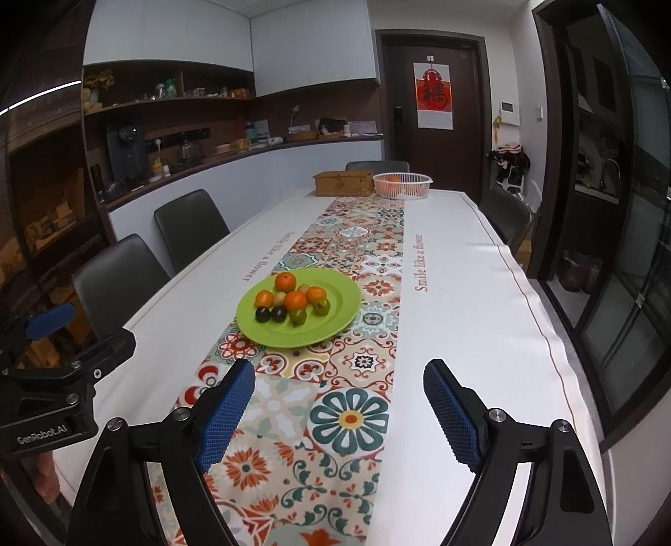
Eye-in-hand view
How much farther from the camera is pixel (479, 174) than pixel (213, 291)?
58.8 in

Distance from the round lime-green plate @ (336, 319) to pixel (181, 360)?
10.7 in

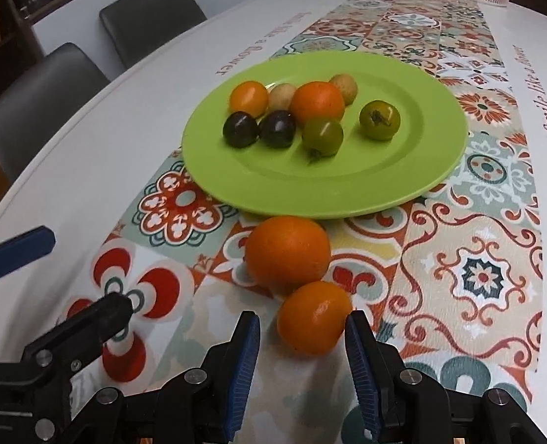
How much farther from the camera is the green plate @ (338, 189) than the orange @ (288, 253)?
1.6 in

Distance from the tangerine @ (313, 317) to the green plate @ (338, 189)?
3.2 in

